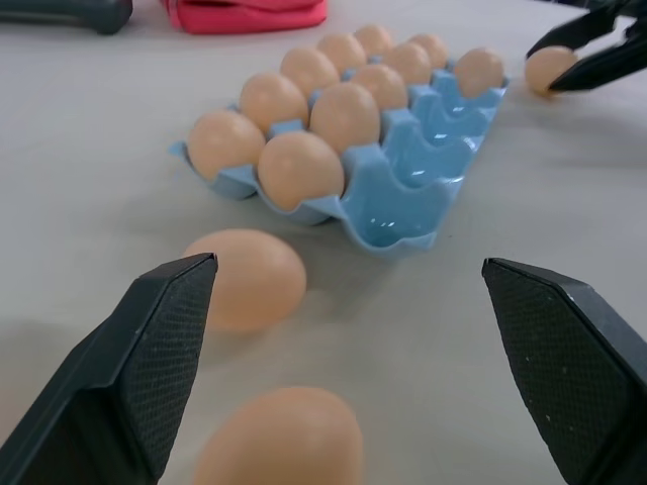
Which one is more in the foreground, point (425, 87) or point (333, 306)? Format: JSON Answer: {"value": "point (333, 306)"}
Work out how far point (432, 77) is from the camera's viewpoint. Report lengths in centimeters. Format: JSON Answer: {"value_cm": 29.8}
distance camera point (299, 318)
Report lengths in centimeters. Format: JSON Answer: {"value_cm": 16.3}
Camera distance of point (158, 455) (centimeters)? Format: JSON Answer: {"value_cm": 6.7}
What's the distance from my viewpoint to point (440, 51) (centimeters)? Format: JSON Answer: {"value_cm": 32.2}
